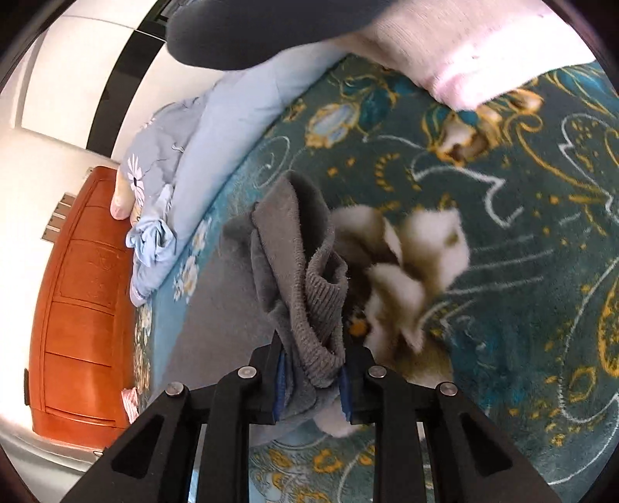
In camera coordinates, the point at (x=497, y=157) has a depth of 94 millimetres.
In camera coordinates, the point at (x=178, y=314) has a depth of 435 millimetres.
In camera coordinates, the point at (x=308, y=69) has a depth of 248 millimetres.
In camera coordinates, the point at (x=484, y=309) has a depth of 91 millimetres.
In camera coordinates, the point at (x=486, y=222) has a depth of 98 millimetres.
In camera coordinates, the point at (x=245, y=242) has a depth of 171 millimetres.
